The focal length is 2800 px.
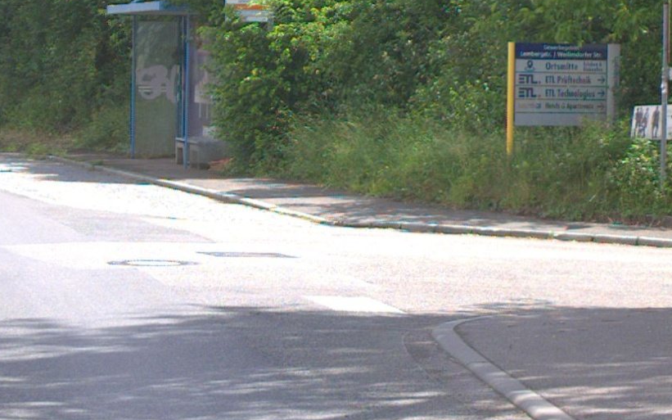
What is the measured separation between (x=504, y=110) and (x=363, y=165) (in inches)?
147

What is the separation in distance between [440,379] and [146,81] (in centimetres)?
4743

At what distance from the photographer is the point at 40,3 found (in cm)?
6489

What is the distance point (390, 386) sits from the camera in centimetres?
1378

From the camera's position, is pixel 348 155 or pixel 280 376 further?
pixel 348 155

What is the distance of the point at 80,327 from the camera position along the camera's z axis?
680 inches

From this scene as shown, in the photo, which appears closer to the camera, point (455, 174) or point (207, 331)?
point (207, 331)

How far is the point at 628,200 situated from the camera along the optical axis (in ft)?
112

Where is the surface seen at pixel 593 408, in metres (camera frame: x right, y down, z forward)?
(1.14, 0.87, 12.58)

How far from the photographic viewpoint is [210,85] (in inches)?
1873

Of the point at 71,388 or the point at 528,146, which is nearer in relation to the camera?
the point at 71,388

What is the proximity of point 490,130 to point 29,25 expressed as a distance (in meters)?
35.2

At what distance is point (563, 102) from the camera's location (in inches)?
1420

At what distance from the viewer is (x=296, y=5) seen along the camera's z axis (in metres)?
45.4

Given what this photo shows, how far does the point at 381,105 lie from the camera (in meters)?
43.4

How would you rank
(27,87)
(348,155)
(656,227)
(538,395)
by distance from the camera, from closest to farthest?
(538,395), (656,227), (348,155), (27,87)

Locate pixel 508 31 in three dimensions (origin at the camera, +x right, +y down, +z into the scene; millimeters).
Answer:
(2282, -2343, 37153)

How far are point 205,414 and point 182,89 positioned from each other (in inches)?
1574

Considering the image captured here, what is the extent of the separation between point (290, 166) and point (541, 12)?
25.5 ft

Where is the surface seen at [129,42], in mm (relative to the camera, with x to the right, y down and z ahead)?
(-4570, -3687, 61990)

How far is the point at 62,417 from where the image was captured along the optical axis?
41.0 feet

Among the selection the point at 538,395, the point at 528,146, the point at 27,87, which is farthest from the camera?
the point at 27,87

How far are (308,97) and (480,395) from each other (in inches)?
1255
